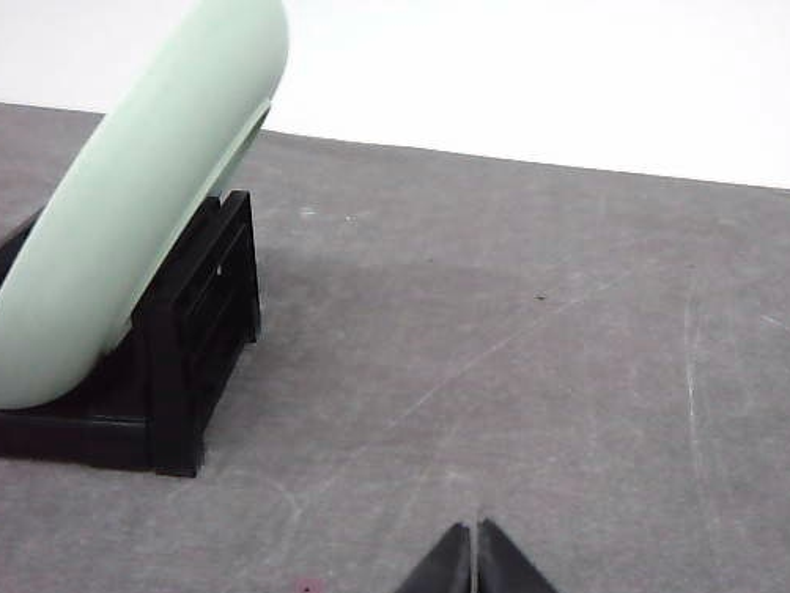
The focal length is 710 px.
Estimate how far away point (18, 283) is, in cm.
20.1
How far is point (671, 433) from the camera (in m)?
0.348
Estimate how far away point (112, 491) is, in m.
0.278
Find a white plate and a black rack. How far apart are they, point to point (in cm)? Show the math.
White plate: at (183, 126), depth ~ 21.1 cm
Black rack: at (140, 409), depth ~ 28.0 cm
Offset in the image plane ~ 9.8 cm
Depth offset = 28.0 - 21.1 = 6.9 cm
Distance = sqrt(offset in the image plane**2 + depth offset**2) = sqrt(9.8**2 + 6.9**2) = 12.0 cm
